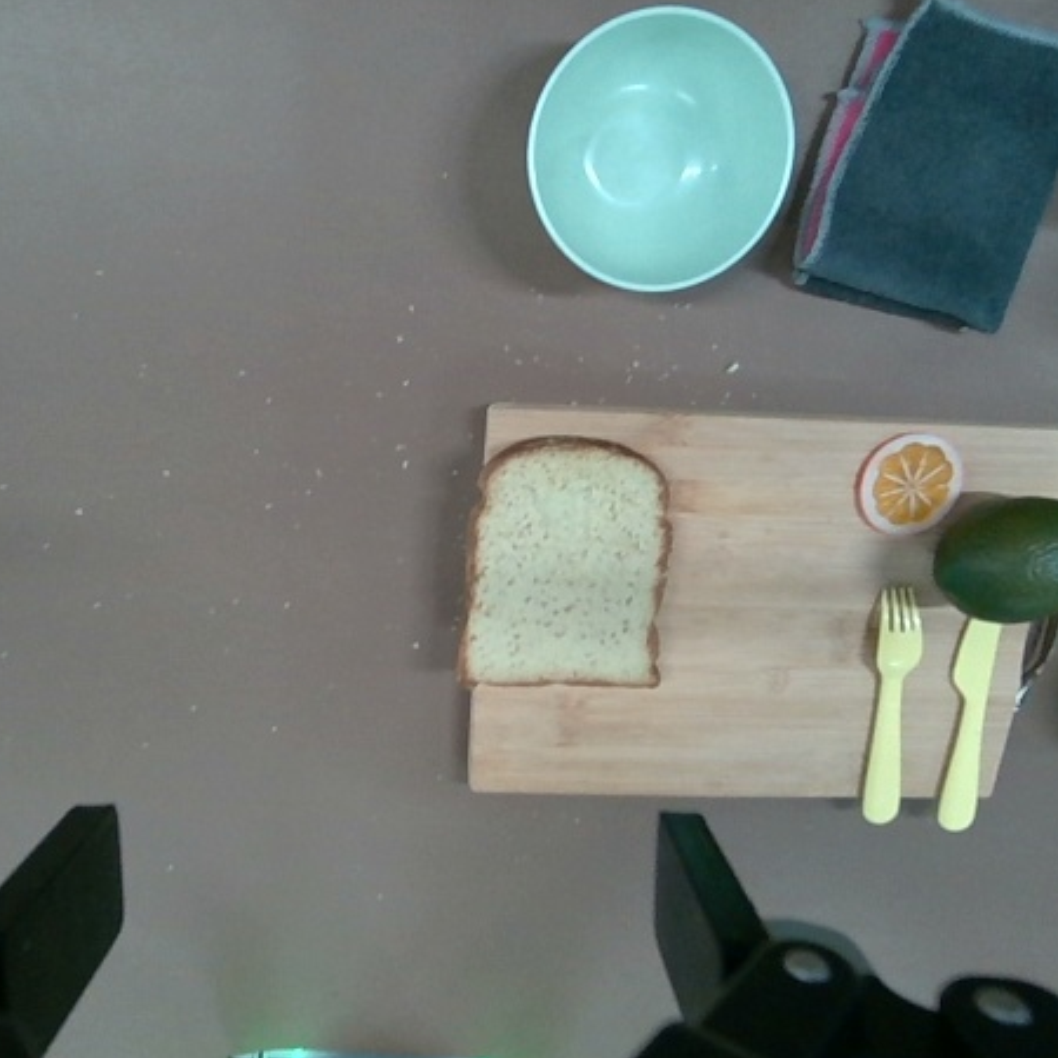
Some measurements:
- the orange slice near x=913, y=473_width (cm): 5.8
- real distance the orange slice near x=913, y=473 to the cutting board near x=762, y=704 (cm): 15.8
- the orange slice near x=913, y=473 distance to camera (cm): 49.3
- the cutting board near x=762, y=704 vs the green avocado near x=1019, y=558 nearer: green avocado
